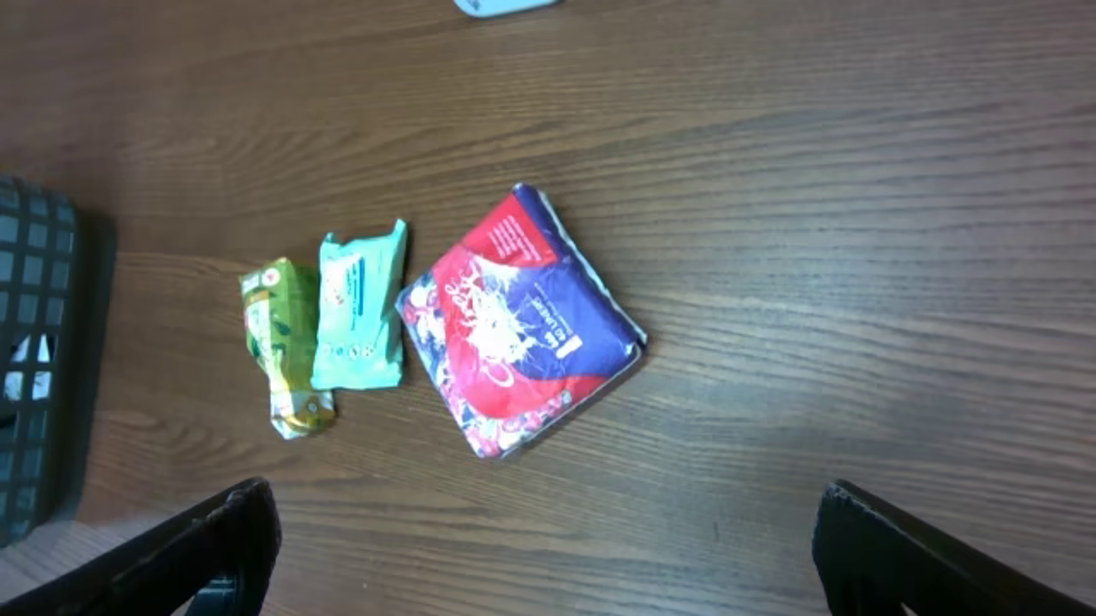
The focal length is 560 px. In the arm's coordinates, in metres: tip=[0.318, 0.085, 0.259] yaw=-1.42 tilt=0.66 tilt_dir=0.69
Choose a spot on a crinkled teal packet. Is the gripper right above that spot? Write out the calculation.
Crinkled teal packet: pixel (360, 349)
Spot straight below the gripper: (705, 413)
Error right in the image ~ -0.251 m
Error up in the image ~ 0.040 m
Image right, in the arm's axes = (cos(yaw), sin(yaw)) = (cos(-1.42), sin(-1.42)) = (0.150, -0.989)
Image up, in the arm's axes = (-sin(yaw), cos(yaw)) = (0.989, 0.150)
Move = error right * image right + error up * image up = -0.251 * (0.150, -0.989) + 0.040 * (0.989, 0.150) = (0.002, 0.254) m
Target = tip + move = (0.318, 0.085) + (0.002, 0.254) = (0.320, 0.339) m
Length of the move = sqrt(0.002**2 + 0.254**2) = 0.254 m
Lined up (within 0.02 m)? 0.254 >= 0.02, so no
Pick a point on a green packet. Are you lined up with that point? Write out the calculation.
Green packet: pixel (279, 290)
Spot straight below the gripper: (705, 413)
Error right in the image ~ -0.324 m
Error up in the image ~ 0.089 m
Image right, in the arm's axes = (cos(yaw), sin(yaw)) = (cos(-1.42), sin(-1.42)) = (0.150, -0.989)
Image up, in the arm's axes = (-sin(yaw), cos(yaw)) = (0.989, 0.150)
Move = error right * image right + error up * image up = -0.324 * (0.150, -0.989) + 0.089 * (0.989, 0.150) = (0.039, 0.334) m
Target = tip + move = (0.318, 0.085) + (0.039, 0.334) = (0.357, 0.419) m
Length of the move = sqrt(0.039**2 + 0.334**2) = 0.336 m
Lined up (within 0.02 m)? 0.336 >= 0.02, so no
